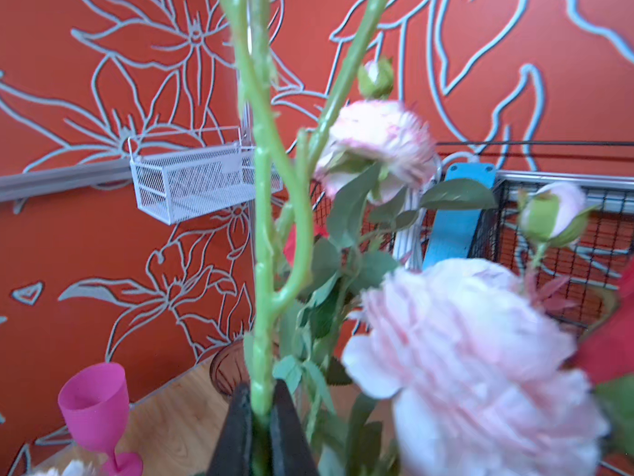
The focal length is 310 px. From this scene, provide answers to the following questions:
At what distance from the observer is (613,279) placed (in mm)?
415

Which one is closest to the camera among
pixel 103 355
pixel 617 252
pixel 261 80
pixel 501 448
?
pixel 261 80

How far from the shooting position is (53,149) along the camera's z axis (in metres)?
0.419

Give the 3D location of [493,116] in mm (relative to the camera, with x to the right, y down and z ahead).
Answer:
(216, -146, 431)

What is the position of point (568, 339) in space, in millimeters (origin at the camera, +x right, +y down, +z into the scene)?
(74, 28, 111)

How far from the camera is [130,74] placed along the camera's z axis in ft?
1.594

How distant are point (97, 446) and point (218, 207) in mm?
366

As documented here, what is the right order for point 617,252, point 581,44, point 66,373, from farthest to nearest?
point 66,373 → point 617,252 → point 581,44

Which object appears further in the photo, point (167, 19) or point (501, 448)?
point (167, 19)

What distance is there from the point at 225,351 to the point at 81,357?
0.293m

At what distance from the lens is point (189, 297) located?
0.680 m

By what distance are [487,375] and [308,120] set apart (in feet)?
1.879

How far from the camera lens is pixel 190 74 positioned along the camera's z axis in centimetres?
57.1

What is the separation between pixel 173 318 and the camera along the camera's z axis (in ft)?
2.161

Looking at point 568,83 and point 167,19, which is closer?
point 568,83

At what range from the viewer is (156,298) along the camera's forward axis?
614 millimetres

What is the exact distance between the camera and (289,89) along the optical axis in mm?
617

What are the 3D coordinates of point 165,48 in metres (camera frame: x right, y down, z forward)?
(-0.286, -0.336, 0.524)

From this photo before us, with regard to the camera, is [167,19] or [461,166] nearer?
[461,166]

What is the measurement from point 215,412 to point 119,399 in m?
0.213

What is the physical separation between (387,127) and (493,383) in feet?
0.409

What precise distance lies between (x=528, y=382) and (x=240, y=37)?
0.118 metres

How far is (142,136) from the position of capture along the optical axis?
523 mm
